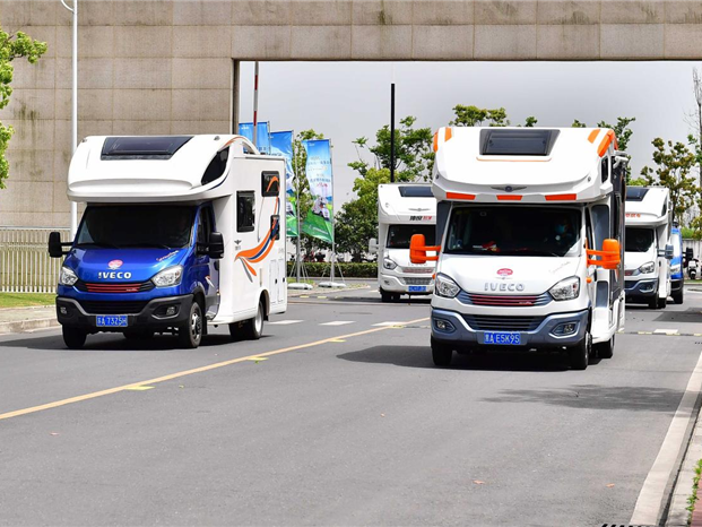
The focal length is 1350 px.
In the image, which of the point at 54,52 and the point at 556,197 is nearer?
the point at 556,197

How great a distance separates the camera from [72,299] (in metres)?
19.3

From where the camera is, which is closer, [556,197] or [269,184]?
[556,197]

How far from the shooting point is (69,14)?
3660 centimetres

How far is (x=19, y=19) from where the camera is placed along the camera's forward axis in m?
36.9

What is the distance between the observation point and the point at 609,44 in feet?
110

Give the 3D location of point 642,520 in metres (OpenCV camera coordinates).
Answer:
(1.71, 1.51, 7.88)

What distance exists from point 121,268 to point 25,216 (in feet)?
64.0

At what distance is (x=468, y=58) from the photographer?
34.0 m

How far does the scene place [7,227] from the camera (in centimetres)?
3747

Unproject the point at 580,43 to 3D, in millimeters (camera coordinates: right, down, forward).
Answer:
(5742, -5502, 33616)

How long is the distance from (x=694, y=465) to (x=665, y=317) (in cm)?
2372

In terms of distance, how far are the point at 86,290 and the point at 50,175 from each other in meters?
19.1

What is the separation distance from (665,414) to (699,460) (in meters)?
3.57

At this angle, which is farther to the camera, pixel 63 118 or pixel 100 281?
pixel 63 118

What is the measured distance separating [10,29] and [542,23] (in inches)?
569

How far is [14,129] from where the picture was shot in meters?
36.6

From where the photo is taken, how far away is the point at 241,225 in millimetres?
21274

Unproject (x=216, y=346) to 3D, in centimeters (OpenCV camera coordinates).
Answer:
(-207, 128, 2070)

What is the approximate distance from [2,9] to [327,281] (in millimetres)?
22973

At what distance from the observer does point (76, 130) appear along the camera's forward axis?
34407 mm

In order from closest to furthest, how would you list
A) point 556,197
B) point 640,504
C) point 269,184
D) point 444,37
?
point 640,504 → point 556,197 → point 269,184 → point 444,37

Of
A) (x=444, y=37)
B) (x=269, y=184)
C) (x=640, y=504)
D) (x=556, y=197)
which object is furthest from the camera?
(x=444, y=37)
